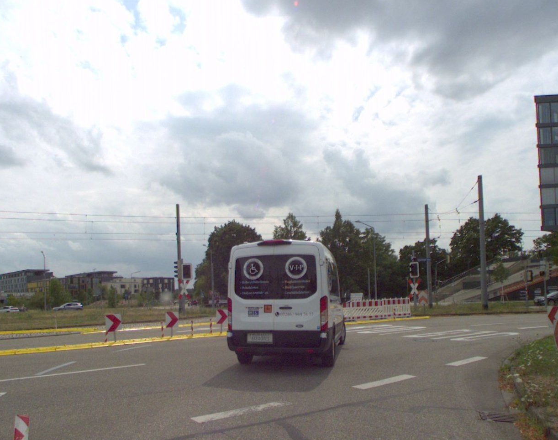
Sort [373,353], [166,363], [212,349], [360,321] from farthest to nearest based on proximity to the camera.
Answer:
[360,321], [212,349], [373,353], [166,363]

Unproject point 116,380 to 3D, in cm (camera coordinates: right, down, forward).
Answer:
(-282, 272, 710)

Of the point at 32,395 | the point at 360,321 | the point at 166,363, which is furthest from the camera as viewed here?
the point at 360,321

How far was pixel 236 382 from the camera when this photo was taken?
7.46 m

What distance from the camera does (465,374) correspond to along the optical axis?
775cm

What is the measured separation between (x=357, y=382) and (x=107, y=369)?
4.81 m

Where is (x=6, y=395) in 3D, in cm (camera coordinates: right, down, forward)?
(-407, 256, 594)

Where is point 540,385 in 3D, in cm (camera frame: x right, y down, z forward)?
(338, 215, 585)

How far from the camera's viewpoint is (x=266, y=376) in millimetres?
7488

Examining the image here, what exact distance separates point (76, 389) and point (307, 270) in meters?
4.41

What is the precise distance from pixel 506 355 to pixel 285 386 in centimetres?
577

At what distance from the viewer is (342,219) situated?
60089 millimetres

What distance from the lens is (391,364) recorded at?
348 inches

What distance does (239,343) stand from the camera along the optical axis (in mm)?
8006

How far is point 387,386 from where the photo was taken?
6.82 metres

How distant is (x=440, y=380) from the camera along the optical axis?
286 inches

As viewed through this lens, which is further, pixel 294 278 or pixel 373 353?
pixel 373 353

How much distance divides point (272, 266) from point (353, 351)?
3.91m

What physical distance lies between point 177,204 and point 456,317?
22.0 m

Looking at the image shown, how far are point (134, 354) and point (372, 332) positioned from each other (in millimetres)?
8896

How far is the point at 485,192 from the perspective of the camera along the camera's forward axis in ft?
99.5

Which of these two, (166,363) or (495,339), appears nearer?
(166,363)

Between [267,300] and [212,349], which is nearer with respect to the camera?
[267,300]
